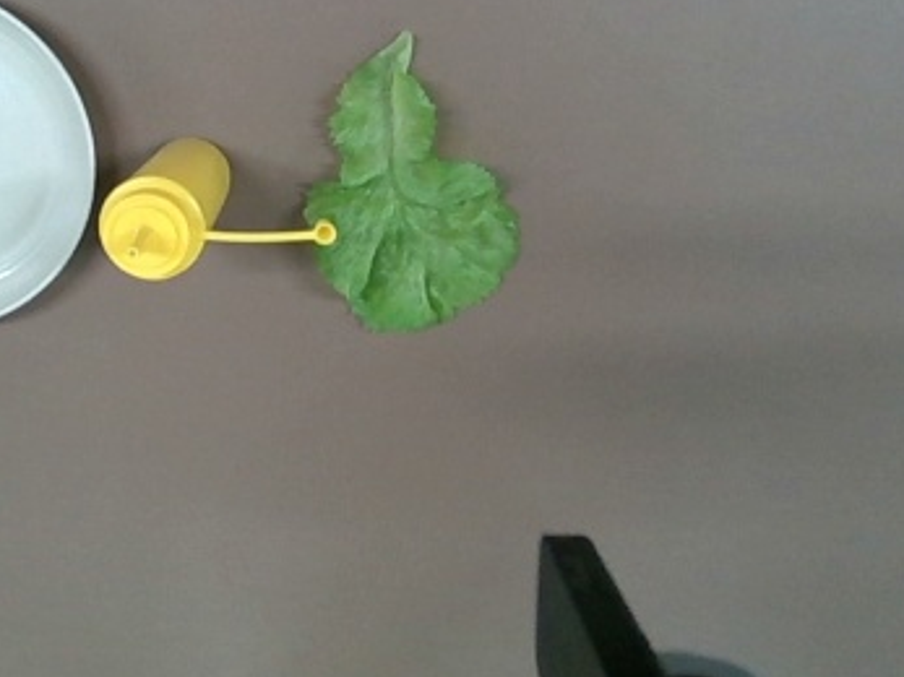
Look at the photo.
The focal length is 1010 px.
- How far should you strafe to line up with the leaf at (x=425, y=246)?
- 7.6 cm to the right
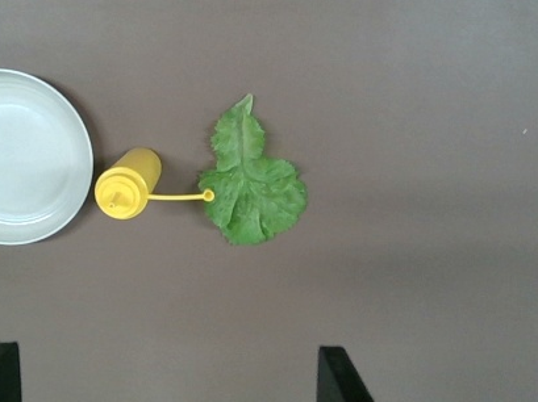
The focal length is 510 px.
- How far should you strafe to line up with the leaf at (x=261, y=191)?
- 7.6 cm to the right
